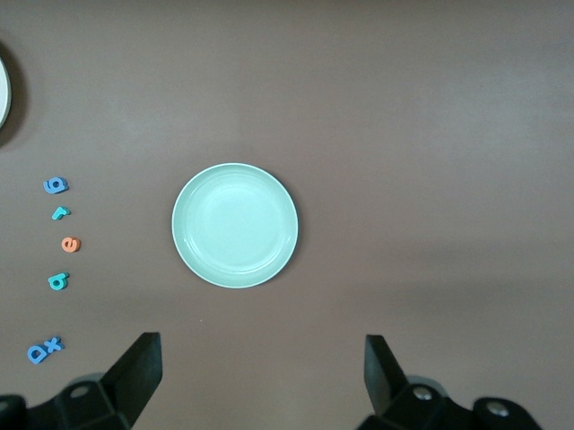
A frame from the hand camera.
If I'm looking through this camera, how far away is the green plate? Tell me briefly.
Close to 565 mm.
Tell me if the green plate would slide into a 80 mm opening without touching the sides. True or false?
False
